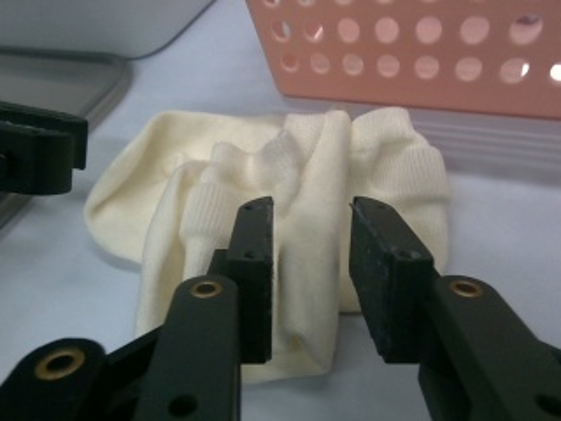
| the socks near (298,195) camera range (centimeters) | 11.1 |
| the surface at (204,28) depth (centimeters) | 26.6 |
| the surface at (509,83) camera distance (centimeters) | 13.7 |
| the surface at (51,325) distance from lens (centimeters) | 14.4 |
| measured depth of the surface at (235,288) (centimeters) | 6.9 |
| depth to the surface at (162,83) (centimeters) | 23.4 |
